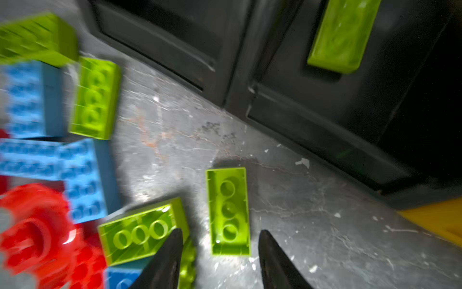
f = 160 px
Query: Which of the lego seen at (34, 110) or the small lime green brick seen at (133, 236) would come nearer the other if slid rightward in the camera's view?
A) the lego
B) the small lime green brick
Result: A
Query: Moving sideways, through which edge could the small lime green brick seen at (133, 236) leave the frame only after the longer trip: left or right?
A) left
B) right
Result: B
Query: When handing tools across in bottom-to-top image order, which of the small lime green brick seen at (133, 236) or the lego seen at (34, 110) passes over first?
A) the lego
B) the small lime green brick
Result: B
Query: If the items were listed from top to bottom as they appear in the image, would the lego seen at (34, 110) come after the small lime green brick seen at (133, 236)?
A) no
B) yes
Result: A
